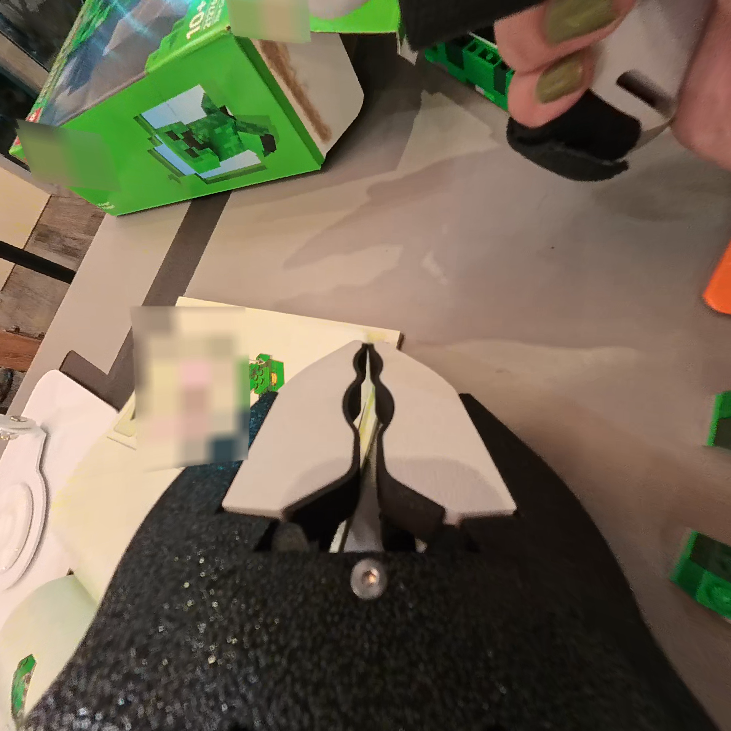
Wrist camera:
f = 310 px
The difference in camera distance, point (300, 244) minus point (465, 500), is 13 centimeters.
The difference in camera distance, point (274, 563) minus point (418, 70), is -13 centimeters.
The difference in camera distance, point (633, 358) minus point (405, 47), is -2 centimeters.
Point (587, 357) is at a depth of 11 centimeters.
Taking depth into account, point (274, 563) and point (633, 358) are 13 centimeters apart.
